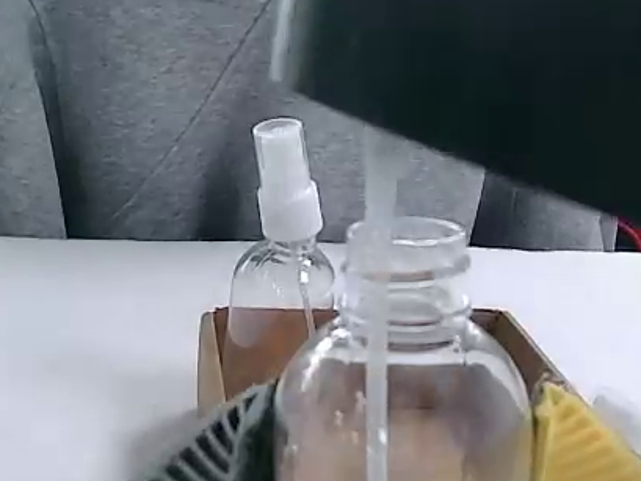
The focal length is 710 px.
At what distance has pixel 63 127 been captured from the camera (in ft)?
1.637

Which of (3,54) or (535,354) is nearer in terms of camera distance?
(535,354)

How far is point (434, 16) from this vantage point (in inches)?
2.66

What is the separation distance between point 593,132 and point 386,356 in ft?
0.186

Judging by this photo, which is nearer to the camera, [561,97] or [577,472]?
[561,97]

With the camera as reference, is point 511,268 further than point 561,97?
Yes

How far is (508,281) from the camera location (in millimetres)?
497

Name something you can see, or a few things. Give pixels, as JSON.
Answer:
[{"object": "clear bottle", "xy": [398, 323]}]

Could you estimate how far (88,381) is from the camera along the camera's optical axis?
13.61 inches

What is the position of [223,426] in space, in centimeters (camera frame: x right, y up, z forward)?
(-1.6, -3.0, 11.4)

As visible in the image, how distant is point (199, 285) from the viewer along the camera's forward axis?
43.6 cm

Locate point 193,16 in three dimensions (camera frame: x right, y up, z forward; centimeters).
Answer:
(-8.0, 14.2, 45.7)

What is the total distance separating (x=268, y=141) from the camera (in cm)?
25.3

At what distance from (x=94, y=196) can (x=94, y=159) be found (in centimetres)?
2.8

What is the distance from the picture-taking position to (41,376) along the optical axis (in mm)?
345

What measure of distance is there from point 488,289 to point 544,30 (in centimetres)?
43.8

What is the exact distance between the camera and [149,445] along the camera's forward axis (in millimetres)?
312

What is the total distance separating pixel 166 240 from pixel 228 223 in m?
0.046
